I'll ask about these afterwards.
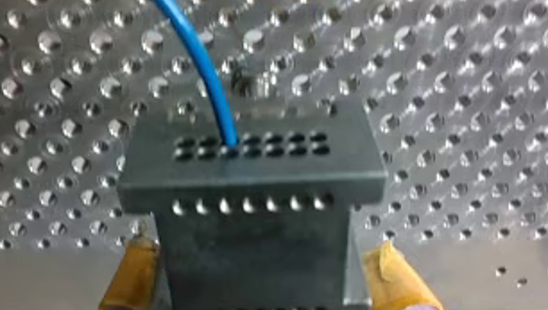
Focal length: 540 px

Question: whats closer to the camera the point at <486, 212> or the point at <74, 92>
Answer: point at <74, 92>

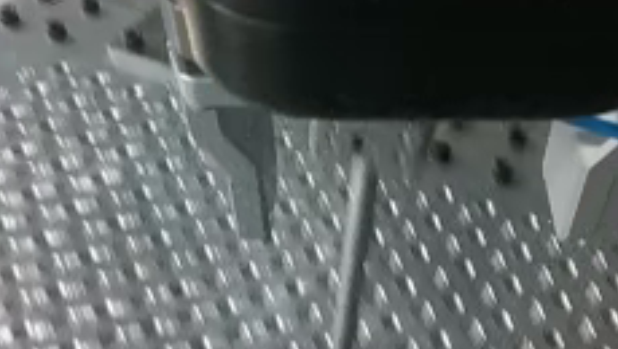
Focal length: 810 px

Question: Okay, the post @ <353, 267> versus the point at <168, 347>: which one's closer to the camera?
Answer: post @ <353, 267>

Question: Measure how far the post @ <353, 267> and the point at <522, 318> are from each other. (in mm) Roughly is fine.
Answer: 100

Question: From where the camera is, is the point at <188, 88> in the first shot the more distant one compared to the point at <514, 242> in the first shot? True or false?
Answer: false

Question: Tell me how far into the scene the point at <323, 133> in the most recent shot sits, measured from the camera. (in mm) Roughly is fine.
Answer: 391

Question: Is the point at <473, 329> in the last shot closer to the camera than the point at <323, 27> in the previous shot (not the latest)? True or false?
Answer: false

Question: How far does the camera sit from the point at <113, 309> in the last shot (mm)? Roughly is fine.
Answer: 310

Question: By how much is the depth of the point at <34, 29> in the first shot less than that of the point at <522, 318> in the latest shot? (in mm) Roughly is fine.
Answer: 107

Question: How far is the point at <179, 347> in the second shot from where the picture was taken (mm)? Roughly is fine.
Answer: 298

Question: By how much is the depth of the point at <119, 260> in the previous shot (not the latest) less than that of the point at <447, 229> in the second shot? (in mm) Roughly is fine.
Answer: 64

